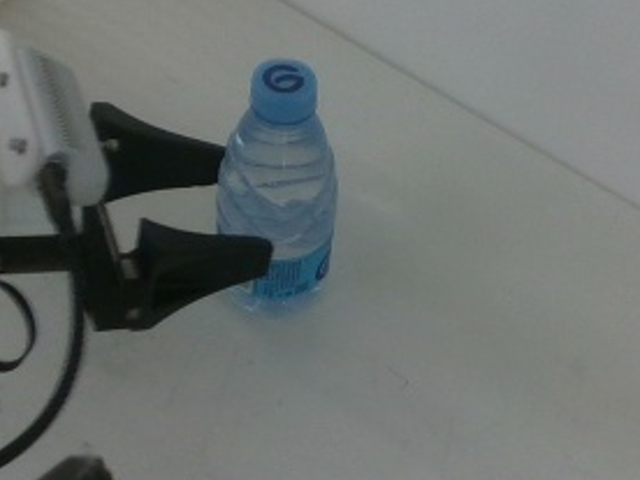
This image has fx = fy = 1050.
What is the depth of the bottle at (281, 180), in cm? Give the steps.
Physical span ≈ 6.1 cm
Opposite edges: (219, 180), (335, 180)
Span in pixels = 335 − 219 = 116 px
Distance = focal length × physical span ÷ span in pixels = 1050 × 6.1 ÷ 116 = 55.2 cm
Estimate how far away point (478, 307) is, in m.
0.643
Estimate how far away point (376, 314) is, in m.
0.631
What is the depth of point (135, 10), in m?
0.747
